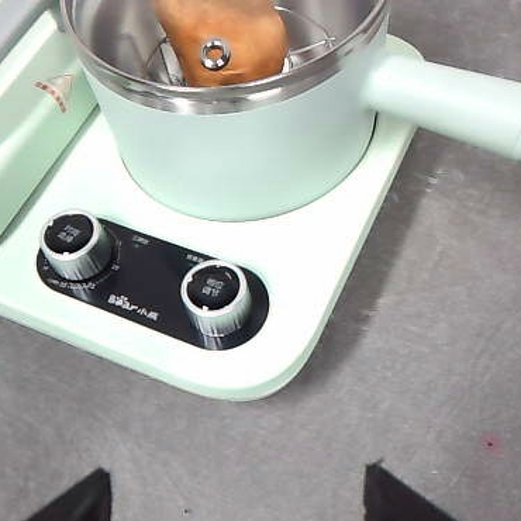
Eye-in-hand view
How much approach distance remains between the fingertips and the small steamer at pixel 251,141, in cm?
20.2
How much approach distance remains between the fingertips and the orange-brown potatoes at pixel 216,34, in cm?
23.0
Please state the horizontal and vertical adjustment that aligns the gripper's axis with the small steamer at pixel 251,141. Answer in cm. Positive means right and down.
(0.8, -5.0)
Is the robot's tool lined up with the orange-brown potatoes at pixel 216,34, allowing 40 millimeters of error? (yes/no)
no
